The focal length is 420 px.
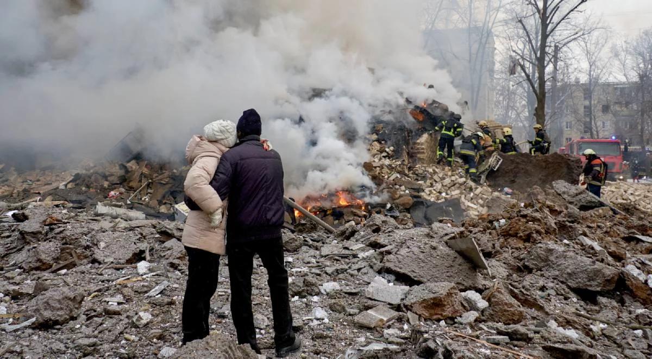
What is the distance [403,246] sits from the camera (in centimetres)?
438

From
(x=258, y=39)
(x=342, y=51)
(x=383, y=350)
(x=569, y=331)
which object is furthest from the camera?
(x=342, y=51)

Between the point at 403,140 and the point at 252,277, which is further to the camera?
the point at 403,140

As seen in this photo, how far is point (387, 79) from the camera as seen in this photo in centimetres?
1574

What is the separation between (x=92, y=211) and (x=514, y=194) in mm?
9354

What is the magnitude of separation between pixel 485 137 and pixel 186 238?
11.6 meters

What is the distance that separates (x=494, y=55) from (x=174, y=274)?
36048 mm

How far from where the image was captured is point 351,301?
3625 mm

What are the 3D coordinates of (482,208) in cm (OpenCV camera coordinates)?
(356, 66, 970)

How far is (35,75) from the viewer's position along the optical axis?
1130 cm

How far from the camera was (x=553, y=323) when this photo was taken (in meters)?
3.25

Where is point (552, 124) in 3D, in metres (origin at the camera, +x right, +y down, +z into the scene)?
(21.96, -5.36, 41.12)

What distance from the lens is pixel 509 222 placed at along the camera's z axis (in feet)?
18.1

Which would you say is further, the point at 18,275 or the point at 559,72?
the point at 559,72

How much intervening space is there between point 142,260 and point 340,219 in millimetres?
4332

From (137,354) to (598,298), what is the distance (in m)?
3.97

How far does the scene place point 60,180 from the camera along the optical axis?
33.8 ft

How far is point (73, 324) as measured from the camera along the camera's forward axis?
3059 millimetres

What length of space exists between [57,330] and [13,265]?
1.92m

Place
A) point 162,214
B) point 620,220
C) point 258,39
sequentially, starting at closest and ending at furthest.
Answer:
point 620,220
point 162,214
point 258,39

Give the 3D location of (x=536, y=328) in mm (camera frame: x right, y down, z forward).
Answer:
(1512, 1073, 3051)

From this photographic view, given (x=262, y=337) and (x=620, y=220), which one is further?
(x=620, y=220)

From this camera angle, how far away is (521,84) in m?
38.5
